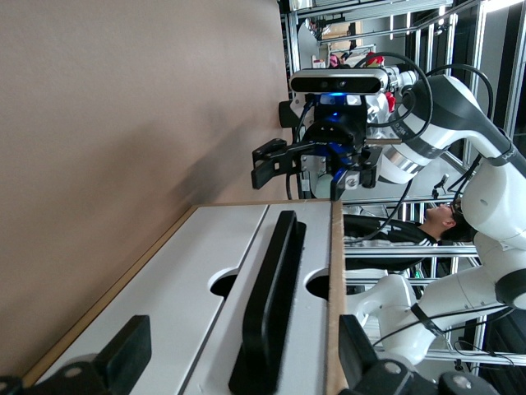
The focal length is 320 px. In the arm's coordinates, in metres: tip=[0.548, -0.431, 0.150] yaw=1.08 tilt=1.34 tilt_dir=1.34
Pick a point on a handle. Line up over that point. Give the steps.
Handle: at (267, 305)
Going straight down, the gripper lands at: (13, 313)
Gap right in the picture ≈ 0.047 m
Gap up in the picture ≈ 0.000 m
Picture right, in the arm's axes = (cos(yaw), sin(yaw)) = (cos(1.08), sin(1.08)) = (0.471, 0.882)
Picture up, in the arm's axes = (-sin(yaw), cos(yaw)) = (-0.882, 0.471)
Move = gap right × picture right + gap up × picture up = 0.047 × (0.471, 0.882) + 0.000 × (-0.882, 0.471) = (0.022, 0.041) m
New position = tip + move = (0.548, -0.431) + (0.022, 0.041) = (0.570, -0.390) m
Length of the move = √(0.022² + 0.041²) = 0.047 m
Already lined up (within 0.02 m)? 0.047 ≥ 0.02, so no
